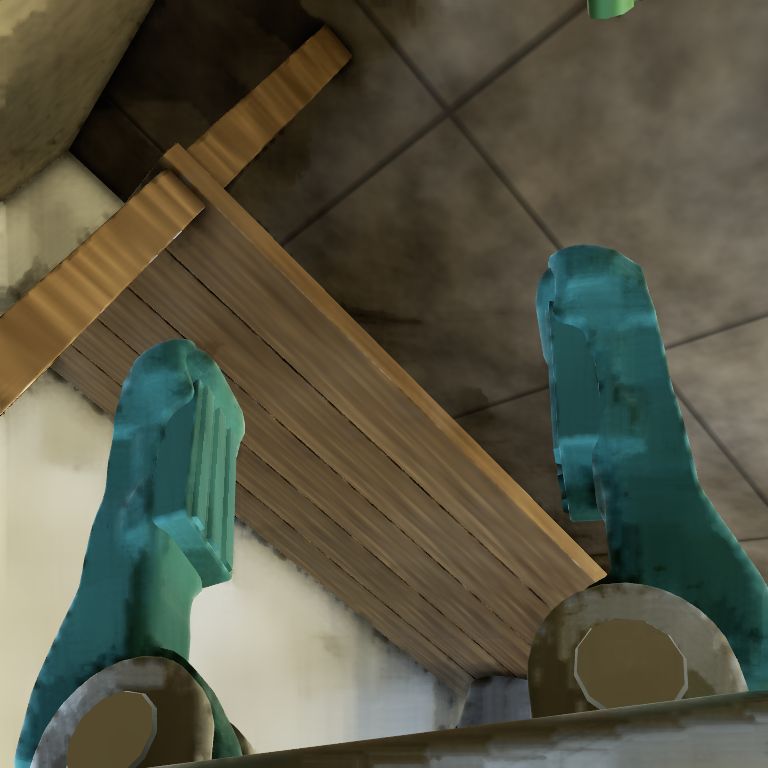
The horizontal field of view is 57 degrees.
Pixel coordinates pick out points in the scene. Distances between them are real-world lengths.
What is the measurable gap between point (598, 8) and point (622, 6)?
1.1 centimetres

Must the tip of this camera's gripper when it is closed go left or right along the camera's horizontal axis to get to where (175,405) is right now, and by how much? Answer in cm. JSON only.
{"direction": "left", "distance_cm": 3.2}

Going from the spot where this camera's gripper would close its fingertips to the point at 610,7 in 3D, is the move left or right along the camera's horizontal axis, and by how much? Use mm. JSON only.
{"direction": "right", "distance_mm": 109}

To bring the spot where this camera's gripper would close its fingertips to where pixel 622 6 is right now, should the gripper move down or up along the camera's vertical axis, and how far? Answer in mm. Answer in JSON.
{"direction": "up", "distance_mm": 175}

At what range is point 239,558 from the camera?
109.0cm

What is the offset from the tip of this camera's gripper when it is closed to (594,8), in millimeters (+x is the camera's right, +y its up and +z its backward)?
(103, 176, -219)

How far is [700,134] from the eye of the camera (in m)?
0.692

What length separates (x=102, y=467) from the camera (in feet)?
3.269

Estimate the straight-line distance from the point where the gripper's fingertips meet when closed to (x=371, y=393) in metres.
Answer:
0.582

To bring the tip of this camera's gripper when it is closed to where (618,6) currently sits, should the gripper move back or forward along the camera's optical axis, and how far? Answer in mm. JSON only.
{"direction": "forward", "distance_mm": 214}

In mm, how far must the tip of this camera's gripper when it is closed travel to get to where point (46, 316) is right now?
444

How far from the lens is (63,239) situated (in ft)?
3.442

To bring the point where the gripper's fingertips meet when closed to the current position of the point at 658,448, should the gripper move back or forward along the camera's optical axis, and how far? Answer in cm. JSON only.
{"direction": "back", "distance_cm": 4.2}

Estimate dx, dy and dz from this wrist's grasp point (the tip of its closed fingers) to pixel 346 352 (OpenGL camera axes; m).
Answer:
(-0.035, 0.024, -0.550)

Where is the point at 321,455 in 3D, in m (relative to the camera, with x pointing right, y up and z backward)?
(-0.074, -0.085, -0.836)

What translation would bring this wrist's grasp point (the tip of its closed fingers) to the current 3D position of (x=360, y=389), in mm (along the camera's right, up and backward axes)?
(-23, -11, -585)

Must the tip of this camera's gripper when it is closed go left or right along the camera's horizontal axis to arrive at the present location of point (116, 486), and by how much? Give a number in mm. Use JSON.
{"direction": "left", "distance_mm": 39}

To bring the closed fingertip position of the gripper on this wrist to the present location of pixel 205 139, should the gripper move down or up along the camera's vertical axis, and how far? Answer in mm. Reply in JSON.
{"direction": "up", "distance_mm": 211}
